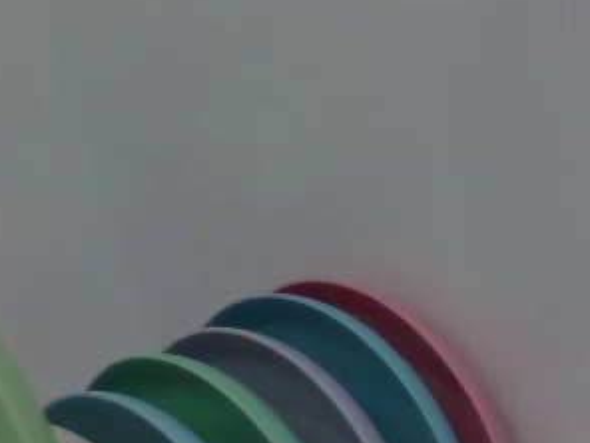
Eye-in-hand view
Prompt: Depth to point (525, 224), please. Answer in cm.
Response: 51.2 centimetres

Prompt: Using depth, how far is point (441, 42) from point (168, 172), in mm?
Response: 193 millimetres

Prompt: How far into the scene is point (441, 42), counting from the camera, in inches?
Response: 20.2 inches

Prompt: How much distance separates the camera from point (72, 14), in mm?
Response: 664 millimetres

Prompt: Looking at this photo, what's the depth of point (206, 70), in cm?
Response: 60.9 centimetres

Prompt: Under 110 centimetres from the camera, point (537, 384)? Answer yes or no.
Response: yes

